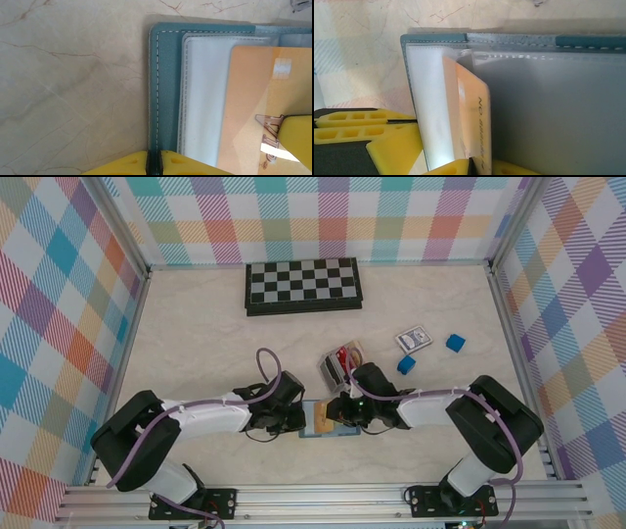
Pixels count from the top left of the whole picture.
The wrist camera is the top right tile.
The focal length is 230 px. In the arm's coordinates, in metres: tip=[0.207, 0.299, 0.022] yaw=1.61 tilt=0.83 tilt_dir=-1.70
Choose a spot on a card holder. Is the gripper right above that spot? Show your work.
Card holder: at (572, 120)
Where the gripper would land: (479, 171)
Offset right in the picture ≈ 0.028 m
Offset up in the picture ≈ 0.029 m
Picture right, in the arm's axes = (cos(yaw), sin(yaw)) = (cos(1.61), sin(1.61)) = (-0.039, 0.999)
Picture up, in the arm's axes = (-sin(yaw), cos(yaw)) = (-0.999, -0.039)
Move = offset right * picture right + offset up * picture up = 0.028 * (-0.039, 0.999) + 0.029 * (-0.999, -0.039) = (-0.030, 0.027) m
Goal = tip + move = (0.207, 0.299) + (-0.030, 0.027) = (0.177, 0.326) m
Distance to move = sqrt((-0.030)^2 + 0.027^2) = 0.040 m
Lined up (within 0.02 m)? 0.040 >= 0.02, so no
